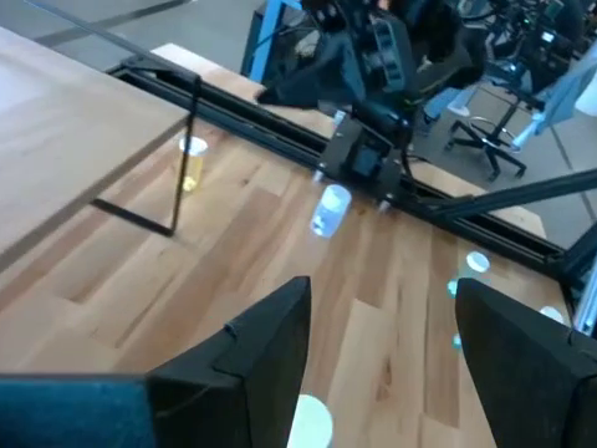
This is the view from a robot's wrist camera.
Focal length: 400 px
(1) You're trying to reach the white bottle near (336, 198). Move left or right?
Solution: Easy: left.
(2) Along the approach direction, how far is the white bottle near (336, 198) past the fingertips? I need it in millimeters.
Solution: Estimated 367mm.
